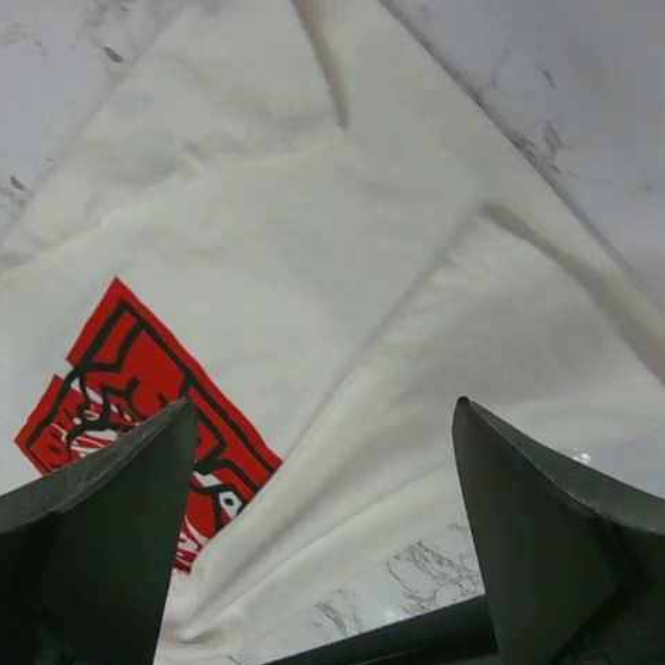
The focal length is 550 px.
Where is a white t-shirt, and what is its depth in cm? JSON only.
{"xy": [291, 234], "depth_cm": 27.7}
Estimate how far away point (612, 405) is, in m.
0.237
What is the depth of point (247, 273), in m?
0.300
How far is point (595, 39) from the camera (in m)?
0.191
